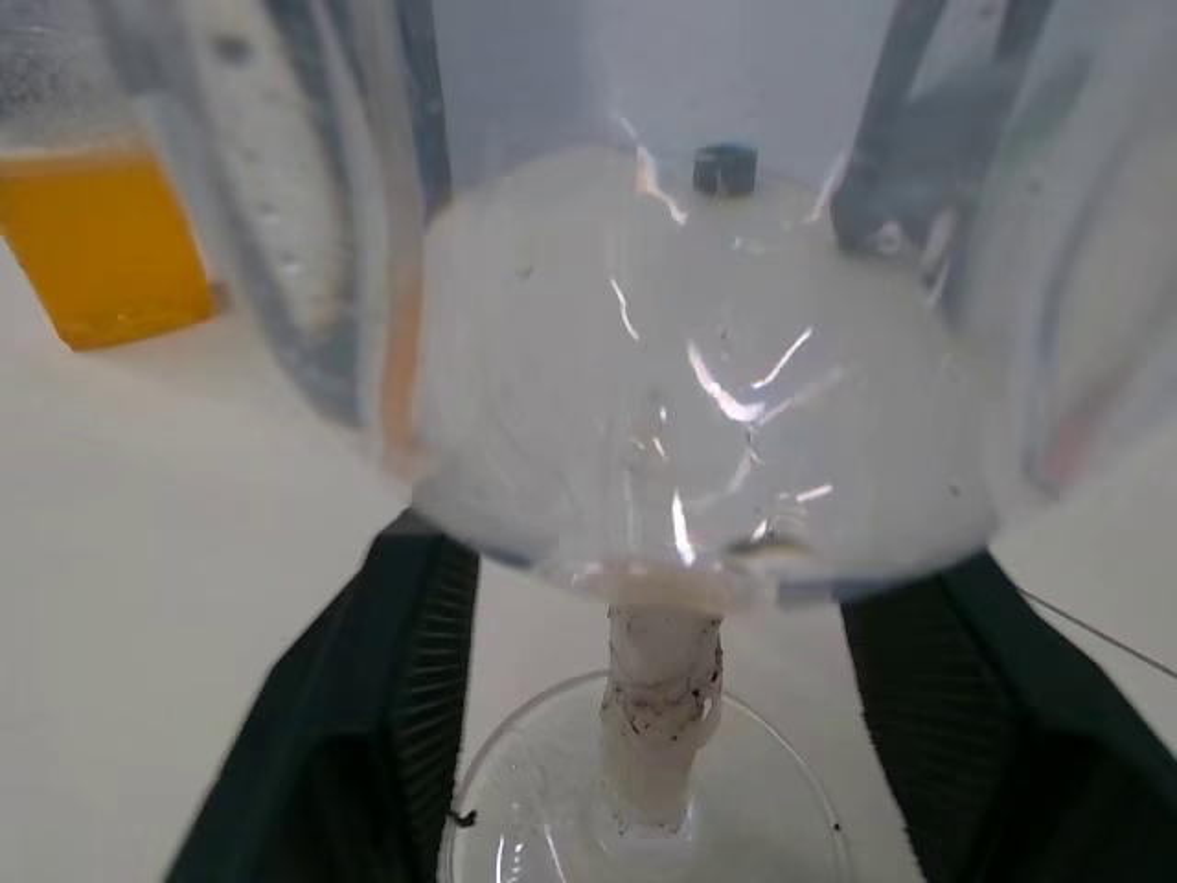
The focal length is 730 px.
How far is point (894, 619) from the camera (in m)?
0.076
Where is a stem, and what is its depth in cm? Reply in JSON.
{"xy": [659, 709], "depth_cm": 9.2}
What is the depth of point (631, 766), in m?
0.104
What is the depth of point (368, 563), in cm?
7.3
